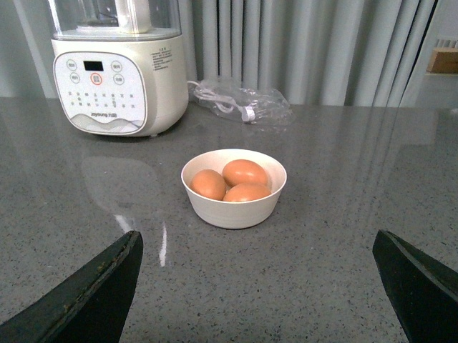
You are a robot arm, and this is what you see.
What lateral correction lines the TCP up with the cream Joyoung appliance?
A: 17.7 cm right B: 17.7 cm left
B: 17.7 cm left

distance camera the white bowl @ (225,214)
A: 14.4 cm B: 29.2 cm C: 7.1 cm
B: 29.2 cm

The white bowl sideways from the fingers: how far?
1.3 cm left.

Give the straight-line distance between the uppermost egg @ (239,171) and the tool tip.
A: 13.5 cm B: 25.0 cm C: 7.3 cm D: 4.0 cm
B: 25.0 cm

